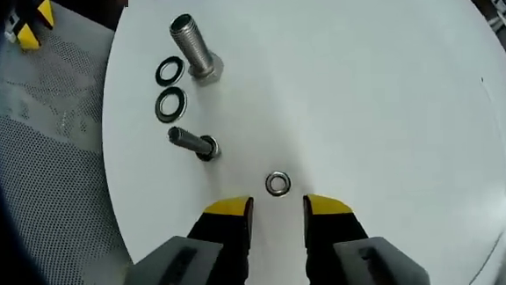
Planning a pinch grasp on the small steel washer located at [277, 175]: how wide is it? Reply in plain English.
Measured across, the small steel washer located at [277, 175] comes to 1.9 centimeters.
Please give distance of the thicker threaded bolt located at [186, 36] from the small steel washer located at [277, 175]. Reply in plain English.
The 3D distance between the thicker threaded bolt located at [186, 36] and the small steel washer located at [277, 175] comes to 11.9 centimeters.
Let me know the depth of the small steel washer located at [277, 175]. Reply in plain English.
The estimated depth of the small steel washer located at [277, 175] from the camera is 13.7 centimeters.
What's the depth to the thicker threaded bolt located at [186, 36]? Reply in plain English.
The distance from the camera to the thicker threaded bolt located at [186, 36] is 10.7 centimeters.
